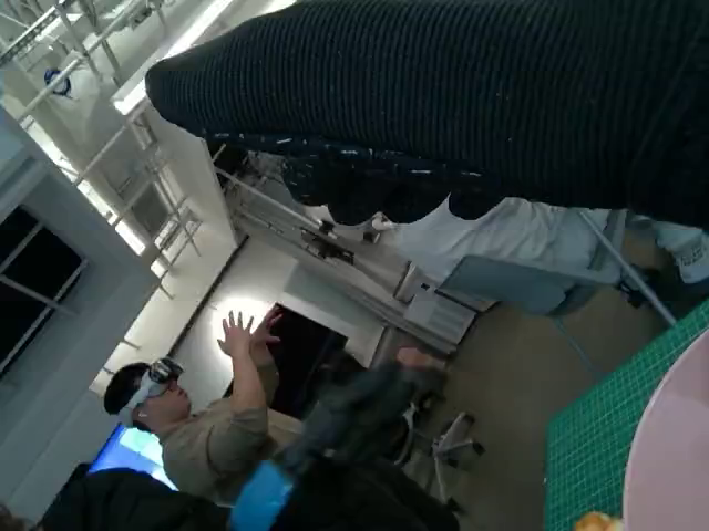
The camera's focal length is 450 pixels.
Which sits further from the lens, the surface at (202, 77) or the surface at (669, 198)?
surface at (202, 77)
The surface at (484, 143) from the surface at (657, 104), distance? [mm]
23
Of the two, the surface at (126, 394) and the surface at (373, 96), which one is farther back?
surface at (126, 394)
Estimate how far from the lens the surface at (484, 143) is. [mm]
71
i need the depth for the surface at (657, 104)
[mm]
59
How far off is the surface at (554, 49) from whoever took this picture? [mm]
64
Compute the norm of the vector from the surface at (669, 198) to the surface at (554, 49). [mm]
27
